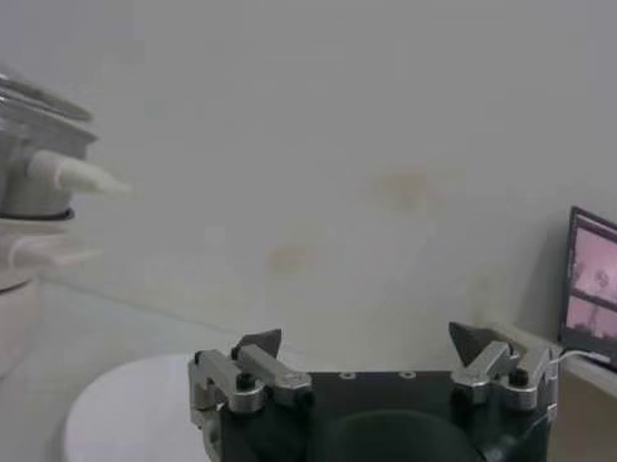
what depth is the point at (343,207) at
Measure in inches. 27.6 inches
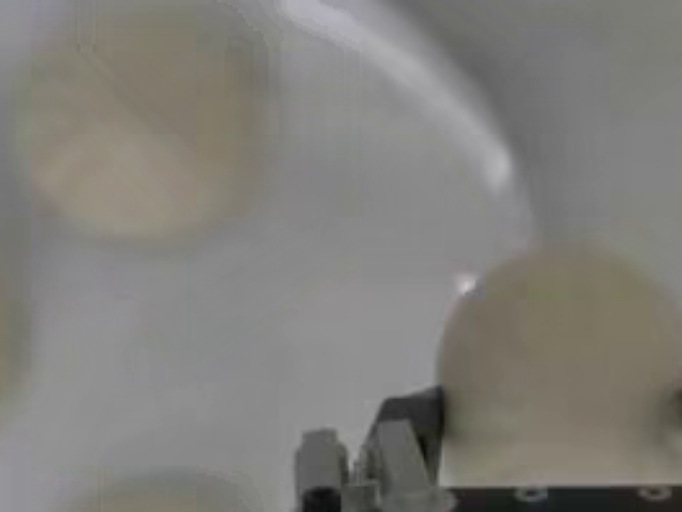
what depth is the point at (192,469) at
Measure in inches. 13.7 inches
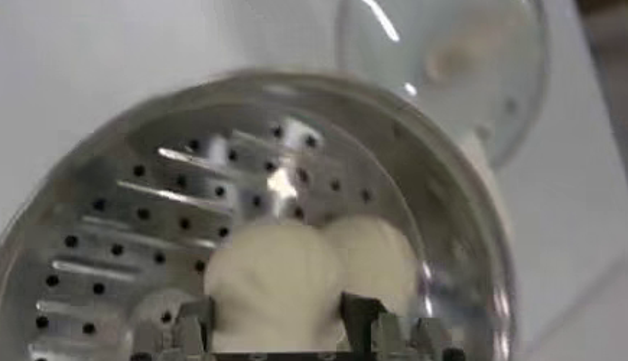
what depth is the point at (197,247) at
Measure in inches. 10.9 inches
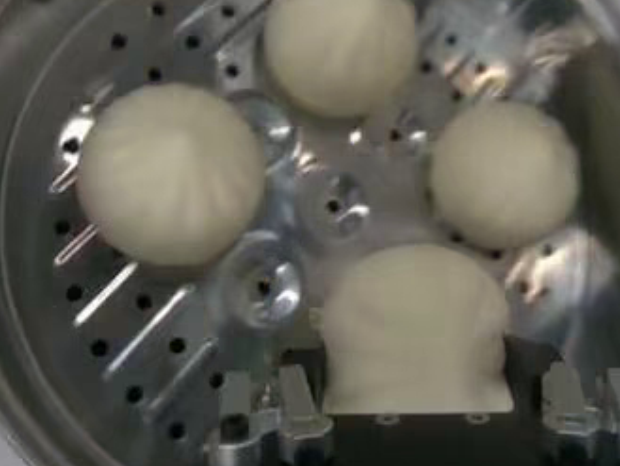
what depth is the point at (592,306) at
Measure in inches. 11.4 inches
